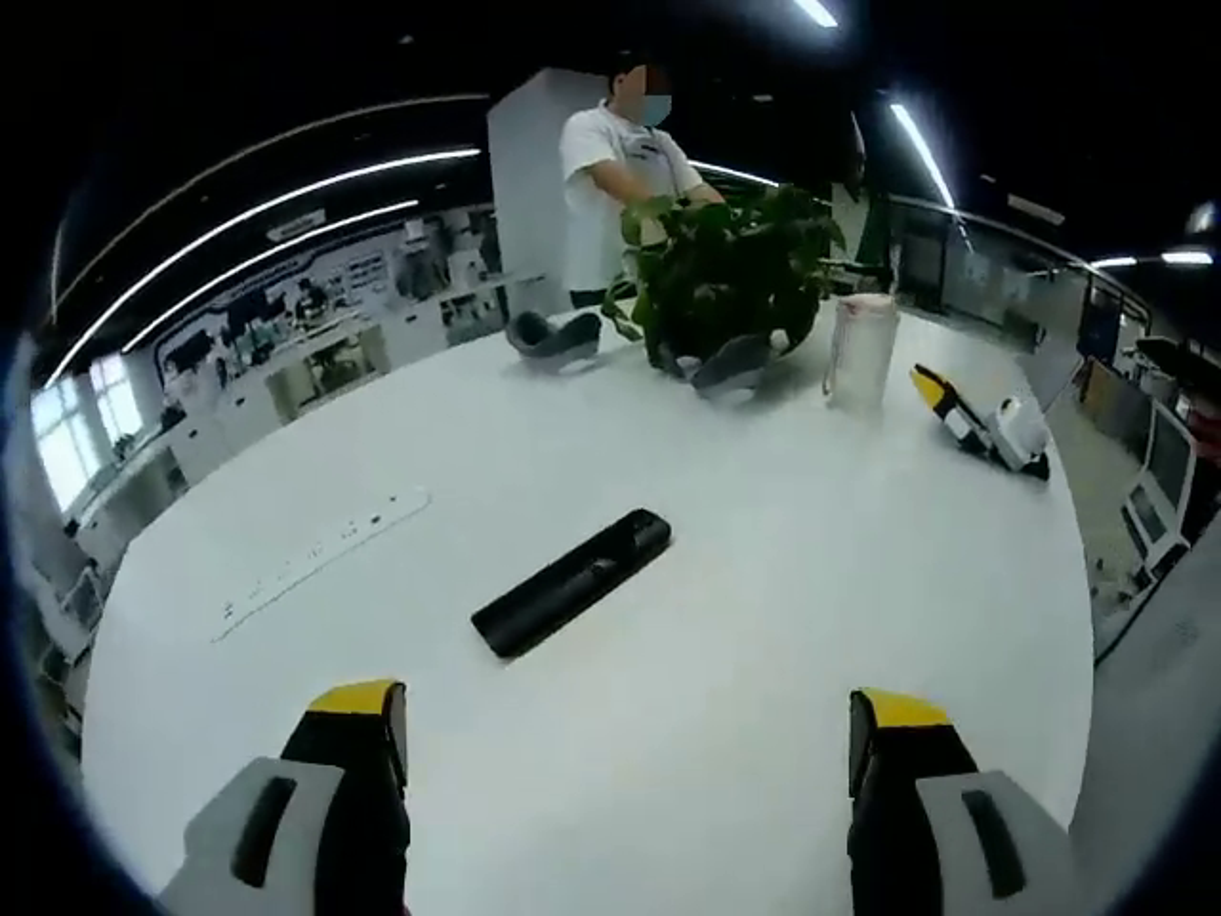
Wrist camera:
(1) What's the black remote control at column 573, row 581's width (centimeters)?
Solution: 3.9 centimeters wide.
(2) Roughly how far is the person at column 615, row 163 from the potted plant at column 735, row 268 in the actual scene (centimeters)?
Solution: Just about 76.3 centimeters.
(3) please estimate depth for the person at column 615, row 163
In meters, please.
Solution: The depth is 0.856 meters.
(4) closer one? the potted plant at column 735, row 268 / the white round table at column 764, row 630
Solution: The white round table.
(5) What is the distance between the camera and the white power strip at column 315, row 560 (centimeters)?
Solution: Roughly 29.4 centimeters.
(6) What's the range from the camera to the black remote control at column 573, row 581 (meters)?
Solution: Roughly 0.253 meters.
